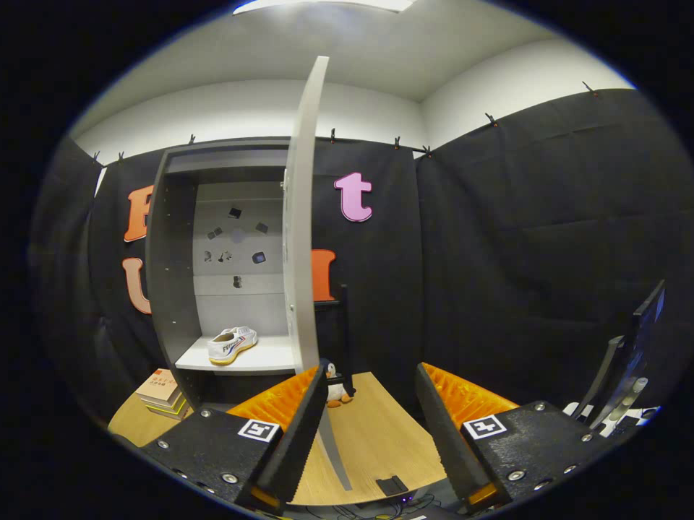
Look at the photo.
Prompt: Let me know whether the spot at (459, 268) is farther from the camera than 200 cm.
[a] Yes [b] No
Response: b

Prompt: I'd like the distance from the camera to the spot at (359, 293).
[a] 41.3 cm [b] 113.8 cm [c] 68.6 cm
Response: b

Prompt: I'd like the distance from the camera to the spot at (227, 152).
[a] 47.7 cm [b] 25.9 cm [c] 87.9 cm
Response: a

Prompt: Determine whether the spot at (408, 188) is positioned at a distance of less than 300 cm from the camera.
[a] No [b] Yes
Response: b

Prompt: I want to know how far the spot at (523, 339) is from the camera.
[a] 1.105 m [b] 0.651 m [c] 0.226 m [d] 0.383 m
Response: b

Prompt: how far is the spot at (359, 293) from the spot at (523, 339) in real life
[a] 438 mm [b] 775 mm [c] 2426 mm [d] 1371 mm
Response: b

